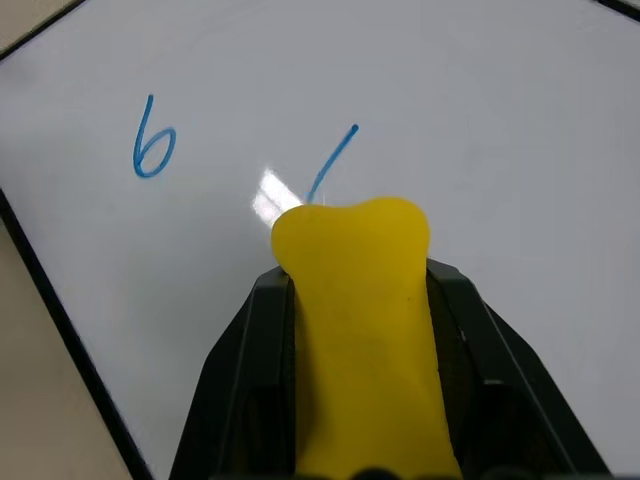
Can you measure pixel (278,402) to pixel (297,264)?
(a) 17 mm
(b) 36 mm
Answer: b
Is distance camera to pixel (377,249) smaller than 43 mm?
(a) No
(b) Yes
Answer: a
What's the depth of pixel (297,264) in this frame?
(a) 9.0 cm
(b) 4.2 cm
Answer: a
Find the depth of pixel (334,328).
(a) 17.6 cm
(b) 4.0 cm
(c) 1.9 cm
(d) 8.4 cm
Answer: d
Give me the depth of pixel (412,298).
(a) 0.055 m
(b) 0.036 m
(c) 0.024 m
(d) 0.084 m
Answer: d
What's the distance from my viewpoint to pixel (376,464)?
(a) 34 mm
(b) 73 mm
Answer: b
